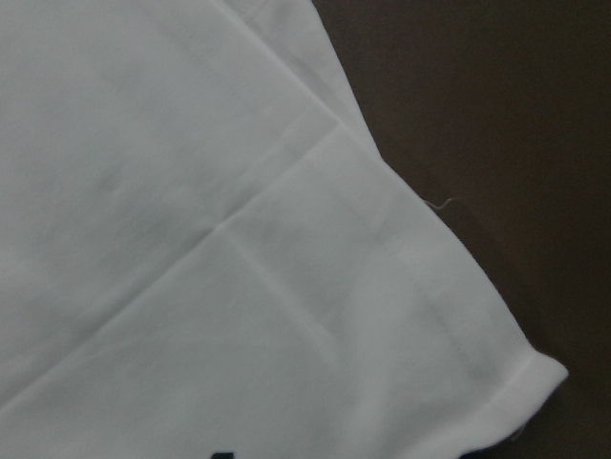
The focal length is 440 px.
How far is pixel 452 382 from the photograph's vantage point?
0.16 m

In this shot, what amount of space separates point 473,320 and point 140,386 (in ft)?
0.42

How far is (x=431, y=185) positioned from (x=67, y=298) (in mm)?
151

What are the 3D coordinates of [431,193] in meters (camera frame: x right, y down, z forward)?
(0.048, -0.013, 0.169)

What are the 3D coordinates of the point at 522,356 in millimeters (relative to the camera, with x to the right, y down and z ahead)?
(78, 46, 159)

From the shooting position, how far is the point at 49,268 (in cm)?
17.9

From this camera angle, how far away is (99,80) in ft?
0.61

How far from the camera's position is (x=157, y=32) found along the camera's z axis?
0.18 metres

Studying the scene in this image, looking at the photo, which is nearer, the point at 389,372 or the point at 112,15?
the point at 389,372

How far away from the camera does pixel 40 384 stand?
0.17 meters

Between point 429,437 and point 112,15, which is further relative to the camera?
point 112,15

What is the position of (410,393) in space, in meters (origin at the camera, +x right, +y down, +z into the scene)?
(0.038, 0.060, 0.161)

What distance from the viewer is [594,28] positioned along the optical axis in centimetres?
17.0

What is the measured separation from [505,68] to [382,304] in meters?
0.10

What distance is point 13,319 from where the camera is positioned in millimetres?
178

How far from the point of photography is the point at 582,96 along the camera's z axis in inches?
6.60

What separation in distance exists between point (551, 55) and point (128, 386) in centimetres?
20.8

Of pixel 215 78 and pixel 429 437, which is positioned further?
pixel 215 78

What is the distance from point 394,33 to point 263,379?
0.474 feet

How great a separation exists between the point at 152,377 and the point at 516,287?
142 mm

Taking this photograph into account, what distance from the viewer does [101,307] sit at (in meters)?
0.17
